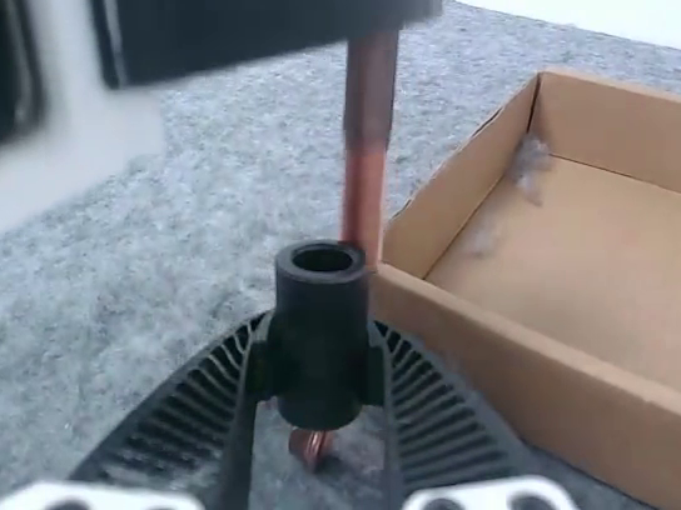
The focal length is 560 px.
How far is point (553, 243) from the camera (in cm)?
22.4
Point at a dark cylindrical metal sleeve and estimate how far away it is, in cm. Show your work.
Location: (318, 325)
Edge pixels: (317, 241), (317, 429)
Apparent span = 429 - 241 = 188 px
Actual span ≈ 3.8 cm
Distance from the camera = focal length · actual span / apparent span = 560 · 3.8 / 188 = 11.3 cm
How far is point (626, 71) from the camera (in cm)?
35.5
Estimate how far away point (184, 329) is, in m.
0.19
